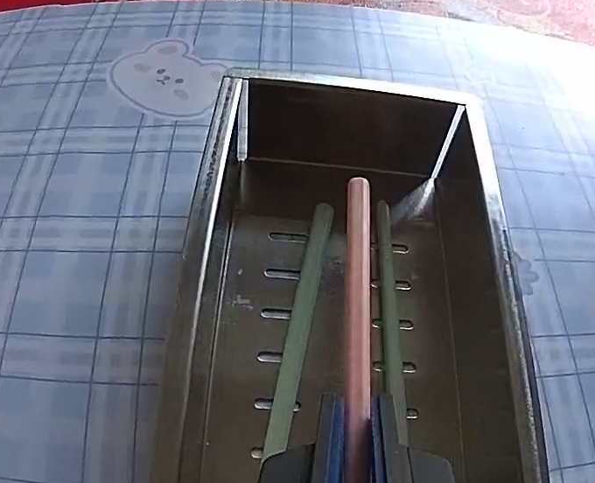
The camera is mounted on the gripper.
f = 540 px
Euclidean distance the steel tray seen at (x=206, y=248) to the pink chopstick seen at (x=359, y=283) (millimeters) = 42
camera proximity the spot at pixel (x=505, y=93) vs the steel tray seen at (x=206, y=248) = steel tray seen at (x=206, y=248)
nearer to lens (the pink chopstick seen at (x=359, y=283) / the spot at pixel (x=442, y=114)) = pink chopstick seen at (x=359, y=283)
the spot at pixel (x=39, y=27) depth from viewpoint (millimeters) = 274
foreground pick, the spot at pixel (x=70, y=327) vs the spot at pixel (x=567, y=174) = spot at pixel (x=70, y=327)
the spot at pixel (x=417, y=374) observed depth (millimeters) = 168
